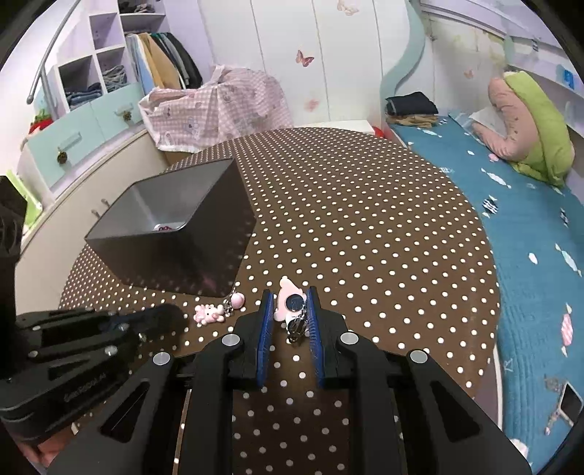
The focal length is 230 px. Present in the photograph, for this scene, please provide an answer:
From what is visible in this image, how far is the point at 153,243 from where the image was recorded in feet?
0.410

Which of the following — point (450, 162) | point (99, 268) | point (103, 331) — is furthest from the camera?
point (450, 162)

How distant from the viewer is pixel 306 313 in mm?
124

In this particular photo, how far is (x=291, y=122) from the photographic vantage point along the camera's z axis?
1.339 m

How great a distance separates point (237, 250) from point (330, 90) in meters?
1.582

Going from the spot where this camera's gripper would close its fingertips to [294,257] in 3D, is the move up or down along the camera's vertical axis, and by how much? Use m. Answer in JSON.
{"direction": "up", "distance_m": 0.025}

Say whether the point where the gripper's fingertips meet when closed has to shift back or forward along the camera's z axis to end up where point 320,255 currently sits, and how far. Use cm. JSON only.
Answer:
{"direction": "forward", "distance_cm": 4.5}

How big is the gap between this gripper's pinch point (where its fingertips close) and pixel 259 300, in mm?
35

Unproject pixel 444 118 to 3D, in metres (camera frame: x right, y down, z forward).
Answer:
(1.140, -0.907, 1.168)

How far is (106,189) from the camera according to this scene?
2.304 ft

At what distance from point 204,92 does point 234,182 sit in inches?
34.88

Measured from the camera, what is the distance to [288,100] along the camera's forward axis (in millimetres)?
1384

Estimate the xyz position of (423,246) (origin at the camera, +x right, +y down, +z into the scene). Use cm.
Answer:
(10.9, 0.3, 15.8)

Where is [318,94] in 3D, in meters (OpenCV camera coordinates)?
(0.214, -1.043, 1.329)

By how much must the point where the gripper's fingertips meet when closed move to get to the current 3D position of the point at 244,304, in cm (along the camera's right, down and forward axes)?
(-3.3, 0.7, 2.7)

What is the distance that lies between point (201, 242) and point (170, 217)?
14.4 centimetres

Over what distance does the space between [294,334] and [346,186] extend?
0.172m

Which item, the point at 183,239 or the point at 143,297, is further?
the point at 143,297

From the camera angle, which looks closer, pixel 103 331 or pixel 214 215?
pixel 103 331

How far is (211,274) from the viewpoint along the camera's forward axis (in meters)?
0.144

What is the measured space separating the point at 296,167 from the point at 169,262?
0.213 meters

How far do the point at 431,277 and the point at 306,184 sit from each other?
0.170 metres

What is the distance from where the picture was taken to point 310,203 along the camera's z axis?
22.6 centimetres

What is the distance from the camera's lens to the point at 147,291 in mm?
182

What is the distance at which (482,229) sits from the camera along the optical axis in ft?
0.503

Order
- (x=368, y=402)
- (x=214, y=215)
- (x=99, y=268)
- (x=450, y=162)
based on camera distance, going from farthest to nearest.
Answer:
(x=450, y=162) → (x=99, y=268) → (x=214, y=215) → (x=368, y=402)
